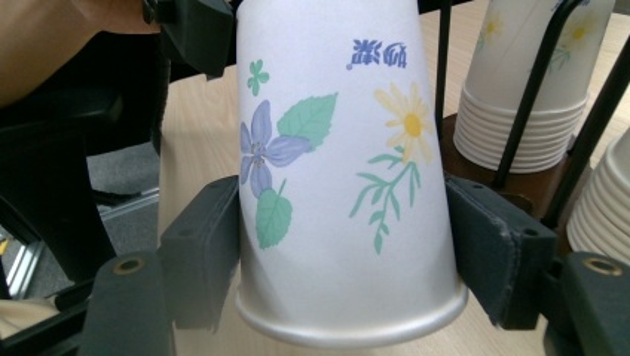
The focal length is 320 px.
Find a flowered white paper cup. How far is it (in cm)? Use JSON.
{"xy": [338, 171], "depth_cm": 6.1}
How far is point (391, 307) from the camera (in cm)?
5.9
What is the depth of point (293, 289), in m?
0.06
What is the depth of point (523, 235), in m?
0.06
